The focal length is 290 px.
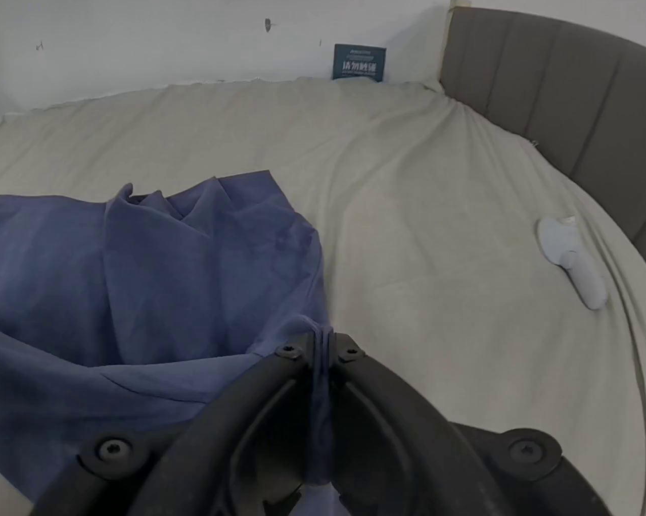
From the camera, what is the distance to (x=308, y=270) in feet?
0.775

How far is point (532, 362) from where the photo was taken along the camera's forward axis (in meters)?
0.200

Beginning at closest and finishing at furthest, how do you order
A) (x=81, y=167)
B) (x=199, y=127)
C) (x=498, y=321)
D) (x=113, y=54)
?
(x=498, y=321)
(x=81, y=167)
(x=199, y=127)
(x=113, y=54)

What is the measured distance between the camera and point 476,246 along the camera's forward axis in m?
0.286

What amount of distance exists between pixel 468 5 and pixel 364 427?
1064mm

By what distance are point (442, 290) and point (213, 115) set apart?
0.533 metres

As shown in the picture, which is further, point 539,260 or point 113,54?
point 113,54

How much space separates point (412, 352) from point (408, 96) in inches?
27.46

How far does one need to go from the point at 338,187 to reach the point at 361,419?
29.3cm

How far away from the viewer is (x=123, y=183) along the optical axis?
33.1 cm

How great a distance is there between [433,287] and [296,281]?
0.123 metres

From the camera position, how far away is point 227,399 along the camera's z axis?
7.2 centimetres

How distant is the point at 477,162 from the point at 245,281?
39.4 centimetres

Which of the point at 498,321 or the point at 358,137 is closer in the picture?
the point at 498,321

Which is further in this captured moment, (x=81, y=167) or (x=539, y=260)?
(x=81, y=167)

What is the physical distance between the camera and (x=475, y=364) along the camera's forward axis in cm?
20.4

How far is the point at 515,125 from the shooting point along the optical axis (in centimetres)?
46.1

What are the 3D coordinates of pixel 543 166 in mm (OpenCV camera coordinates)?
(372, -138, 373)

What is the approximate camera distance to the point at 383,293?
0.803 feet

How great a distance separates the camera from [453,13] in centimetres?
61.3

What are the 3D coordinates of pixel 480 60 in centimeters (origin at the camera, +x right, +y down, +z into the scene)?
(40.8, -48.3, 53.5)

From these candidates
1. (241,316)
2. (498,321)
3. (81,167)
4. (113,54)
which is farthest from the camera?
(113,54)

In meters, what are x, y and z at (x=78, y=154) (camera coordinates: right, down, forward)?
(-0.468, -0.176, 0.389)
